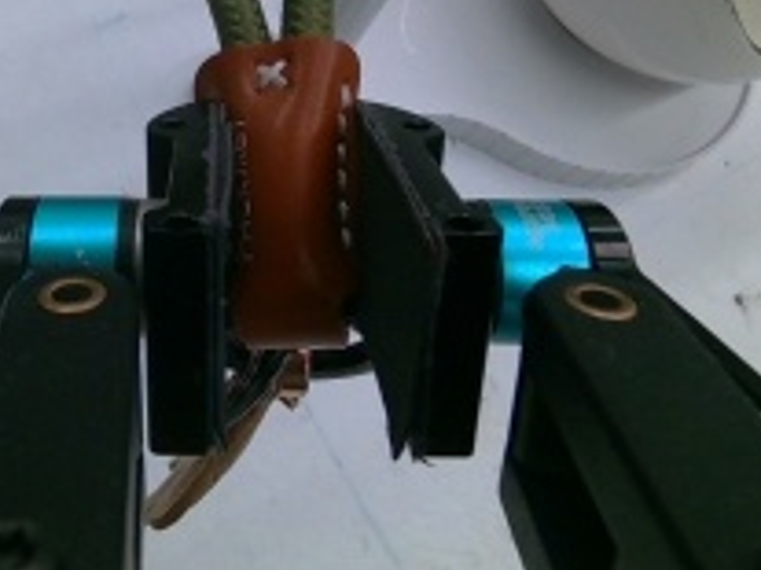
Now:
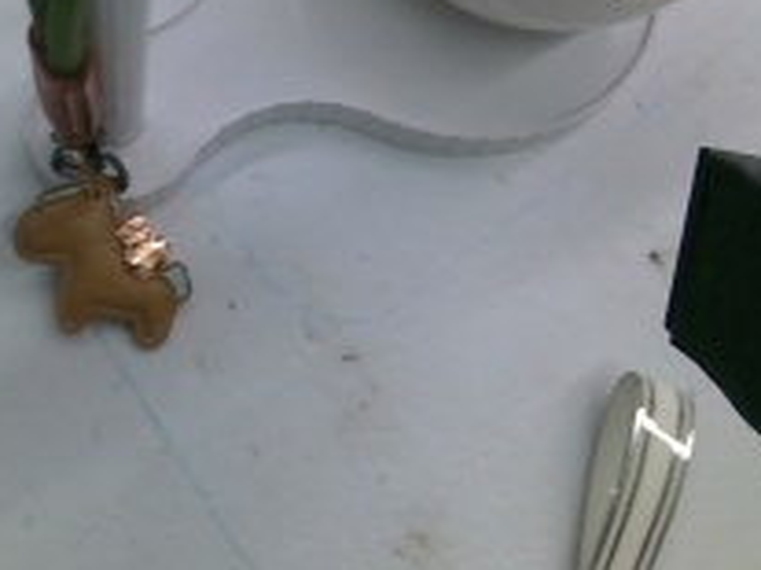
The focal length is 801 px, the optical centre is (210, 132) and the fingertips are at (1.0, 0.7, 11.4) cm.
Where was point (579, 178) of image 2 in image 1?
[675, 220]
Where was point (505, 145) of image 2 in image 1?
[616, 180]
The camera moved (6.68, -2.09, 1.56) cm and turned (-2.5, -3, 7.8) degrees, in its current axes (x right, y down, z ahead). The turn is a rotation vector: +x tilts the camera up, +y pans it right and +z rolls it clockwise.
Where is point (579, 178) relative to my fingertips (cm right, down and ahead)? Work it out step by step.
Same point in image 1: (675, 220)
Lens distortion: small
Corrected for the turn = (675, 220) rotated by (2.5, 3, -7.8) degrees = (737, 119)
Parallax in x = 737 - 579 = 158 px
Pixels from centre = 737 - 210 = 527 px
Depth = (focal length * move right - pixels from centre * move ahead) / parallax = (801 * 6.68 - 527 * 1.56) / 158 = (5350.68 - 822.12) / 158 = 4528.56 / 158 = 28.7 cm
Right of the camera = (x - centre x) * depth / focal length = (579 - 210) * 28.7 / 801 = 13.2 cm
Down from the camera = (y - centre y) * depth / focal length = (178 - 132) * 28.7 / 801 = 1.6 cm
From the fingertips = (right, down, depth) - fingertips = (13.2, 1.6, 28.7) - (1.0, 0.7, 11.4) = (12.2, 0.9, 17.3) cm
Is that point where the fingertips would close? no
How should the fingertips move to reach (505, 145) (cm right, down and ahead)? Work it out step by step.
Same point in image 1: (616, 180)
Lens distortion: small
Corrected for the turn = (616, 180) rotated by (2.5, 3, -7.8) degrees = (670, 86)
Parallax in x = 670 - 505 = 165 px
Pixels from centre = 670 - 210 = 460 px
Depth = (focal length * move right - pixels from centre * move ahead) / parallax = (801 * 6.68 - 460 * 1.56) / 165 = (5350.68 - 717.6) / 165 = 4633.08 / 165 = 28.1 cm
Right of the camera = (x - centre x) * depth / focal length = (505 - 210) * 28.1 / 801 = 10.3 cm
Down from the camera = (y - centre y) * depth / focal length = (145 - 132) * 28.1 / 801 = 0.5 cm
From the fingertips = (right, down, depth) - fingertips = (10.3, 0.5, 28.1) - (1.0, 0.7, 11.4) = (9.3, -0.2, 16.7) cm
Is that point where the fingertips would close? no
